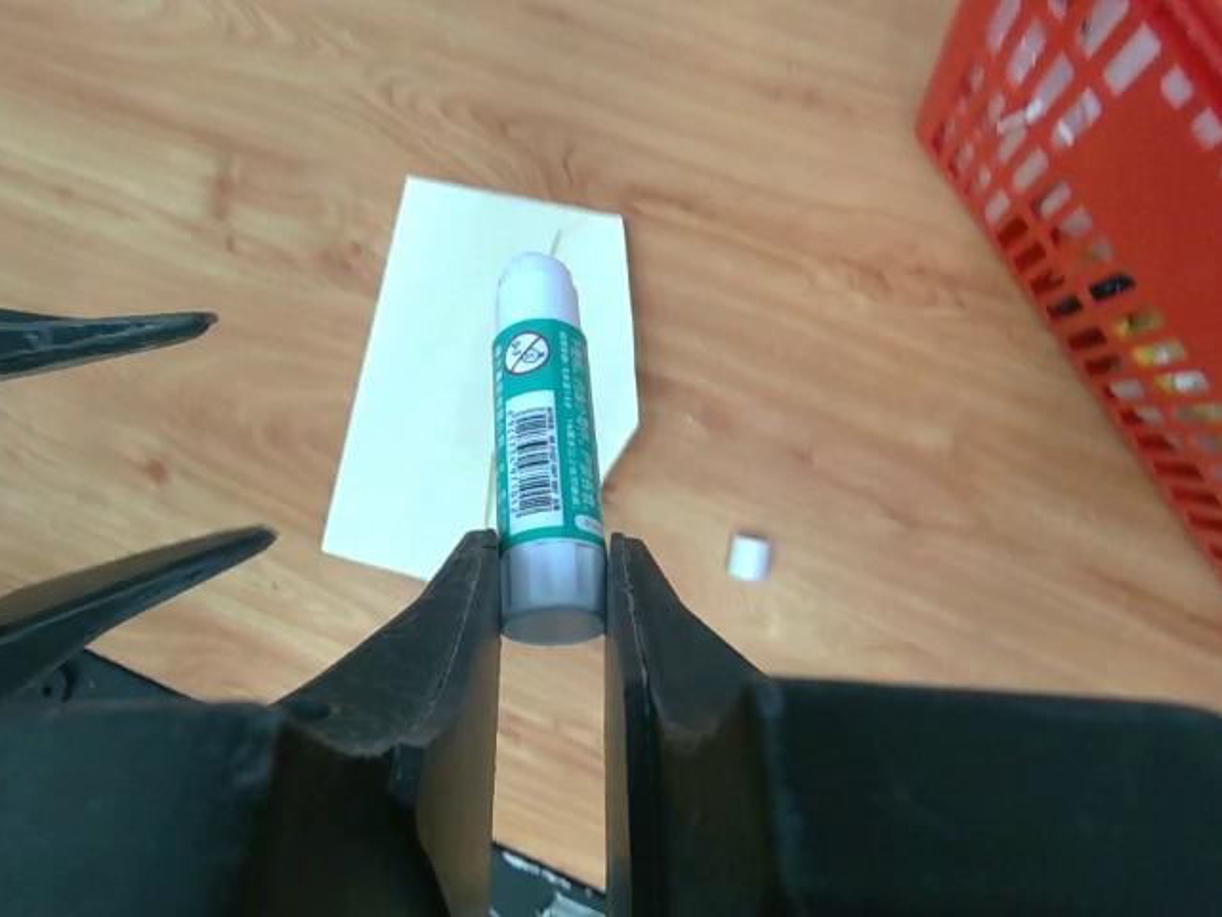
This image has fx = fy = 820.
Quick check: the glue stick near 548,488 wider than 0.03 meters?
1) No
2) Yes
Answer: 1)
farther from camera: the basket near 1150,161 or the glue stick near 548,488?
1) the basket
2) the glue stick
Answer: 1)
